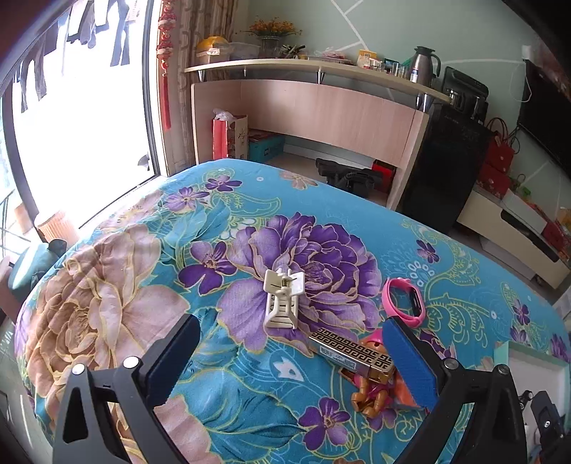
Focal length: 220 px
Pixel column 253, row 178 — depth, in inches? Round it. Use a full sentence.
The distance between the lens and pixel column 253, row 178 is 16 in.
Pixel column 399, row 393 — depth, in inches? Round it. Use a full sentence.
The distance between the lens and pixel column 399, row 393 is 6 in.
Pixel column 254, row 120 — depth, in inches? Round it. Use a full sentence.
The distance between the lens and pixel column 254, row 120 is 54 in.
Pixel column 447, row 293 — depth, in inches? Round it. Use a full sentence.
The distance between the lens and pixel column 447, row 293 is 10 in.
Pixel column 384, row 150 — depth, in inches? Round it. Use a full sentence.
The distance between the lens and pixel column 384, row 150 is 45 in.
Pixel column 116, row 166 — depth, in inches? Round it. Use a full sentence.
The distance between the lens and pixel column 116, row 166 is 46 in.
